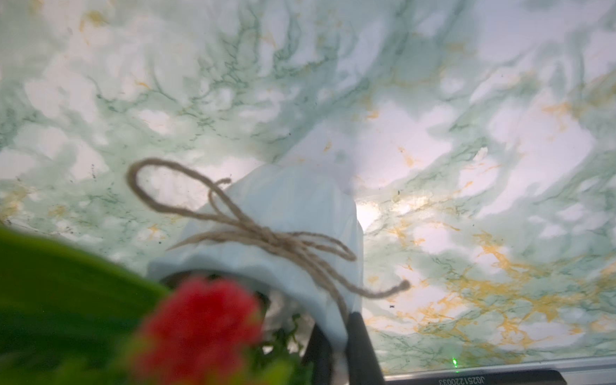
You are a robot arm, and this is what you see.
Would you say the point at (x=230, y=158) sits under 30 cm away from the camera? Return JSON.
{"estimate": true}
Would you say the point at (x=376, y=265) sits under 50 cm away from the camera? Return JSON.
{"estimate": true}
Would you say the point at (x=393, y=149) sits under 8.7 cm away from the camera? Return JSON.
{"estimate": false}
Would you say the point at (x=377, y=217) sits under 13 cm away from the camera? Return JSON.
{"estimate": false}
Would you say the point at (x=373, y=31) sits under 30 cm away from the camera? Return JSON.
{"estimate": true}
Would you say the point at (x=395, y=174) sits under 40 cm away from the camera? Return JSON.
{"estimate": true}
